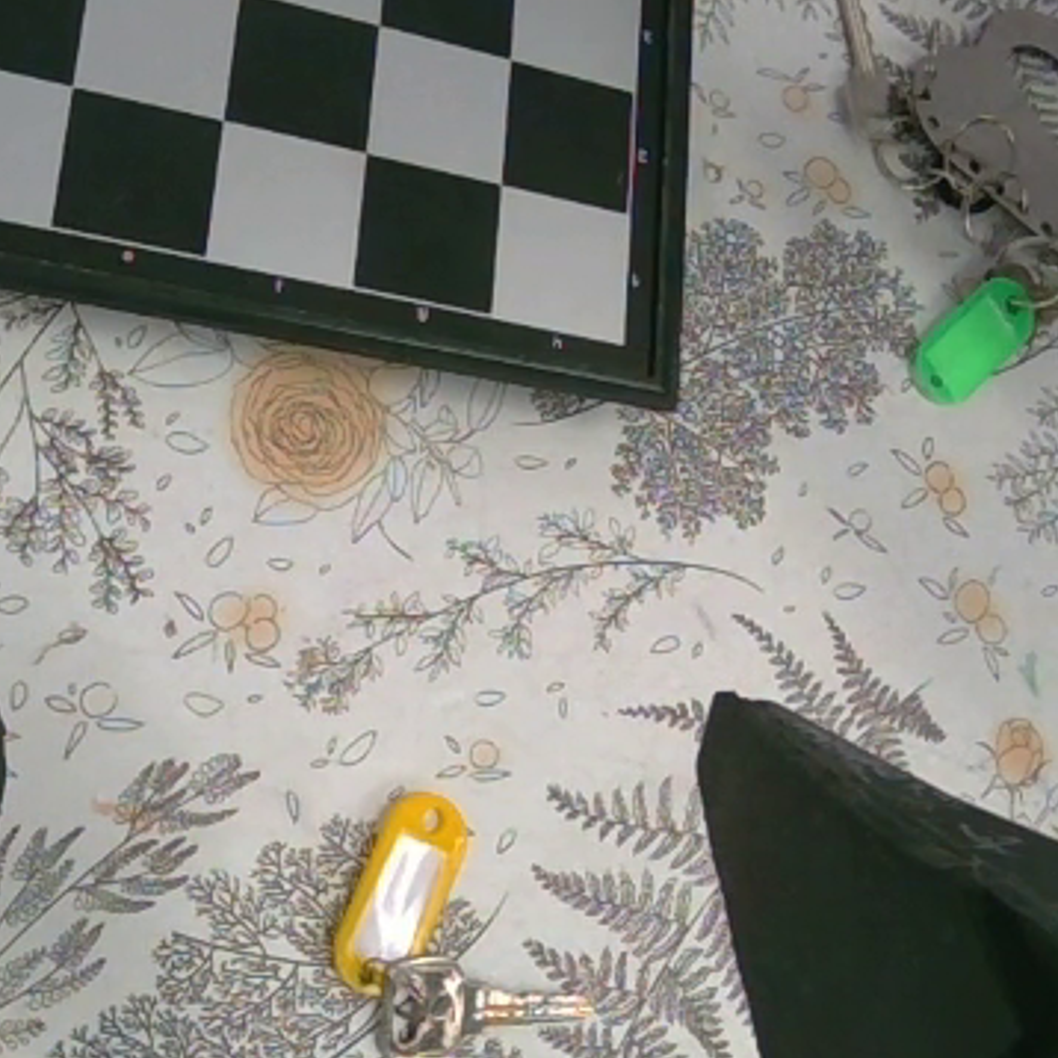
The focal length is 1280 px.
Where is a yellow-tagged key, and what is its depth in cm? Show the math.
Location: (412, 873)
Edge pixels: (361, 991), (441, 797)
Size in pixels = sqrt((441 - 361)**2 + (991 - 797)**2) = 210 px
Physical size ~ 4.8 cm
Distance = focal length * physical size / size in pixels = 1280 * 4.8 / 210 = 29.3 cm
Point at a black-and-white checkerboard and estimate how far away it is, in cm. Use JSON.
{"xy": [273, 66], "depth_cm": 30.8}
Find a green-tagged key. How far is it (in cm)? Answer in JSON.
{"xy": [985, 332], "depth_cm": 37.2}
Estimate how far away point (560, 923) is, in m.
0.31
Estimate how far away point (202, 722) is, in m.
0.30
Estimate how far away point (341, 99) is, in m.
0.31
